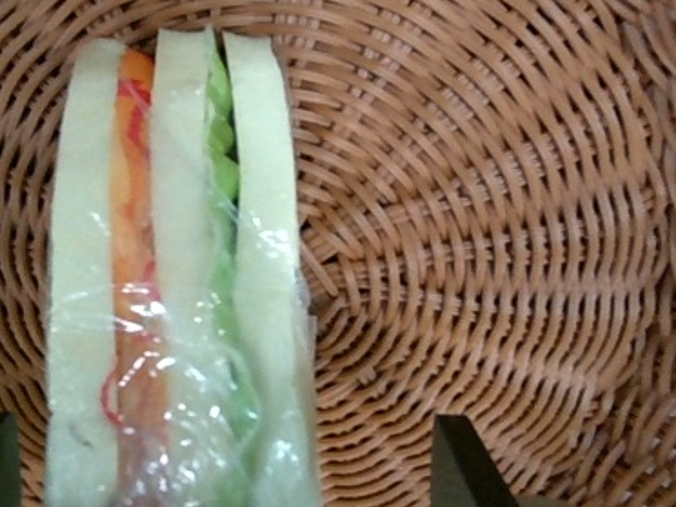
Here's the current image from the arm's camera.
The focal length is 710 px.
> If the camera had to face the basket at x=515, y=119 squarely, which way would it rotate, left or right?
right
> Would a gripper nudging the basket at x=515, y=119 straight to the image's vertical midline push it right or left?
left
